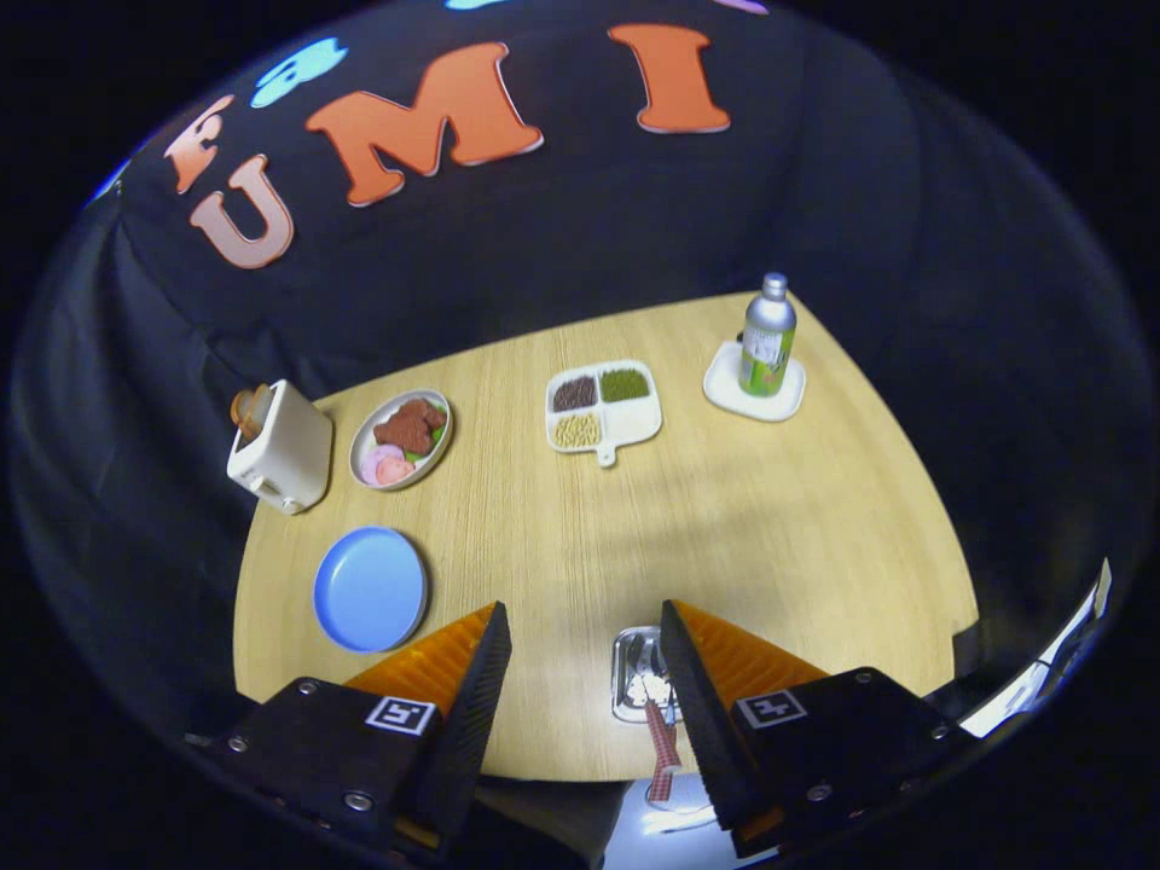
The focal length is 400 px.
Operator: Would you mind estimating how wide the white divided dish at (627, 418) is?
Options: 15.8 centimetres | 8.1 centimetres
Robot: 15.8 centimetres
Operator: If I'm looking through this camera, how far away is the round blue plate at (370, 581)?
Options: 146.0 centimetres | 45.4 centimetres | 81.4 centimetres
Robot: 45.4 centimetres
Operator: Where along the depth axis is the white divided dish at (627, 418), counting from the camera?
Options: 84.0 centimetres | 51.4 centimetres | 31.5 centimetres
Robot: 51.4 centimetres
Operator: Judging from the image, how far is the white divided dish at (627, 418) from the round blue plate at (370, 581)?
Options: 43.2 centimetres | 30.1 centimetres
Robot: 43.2 centimetres
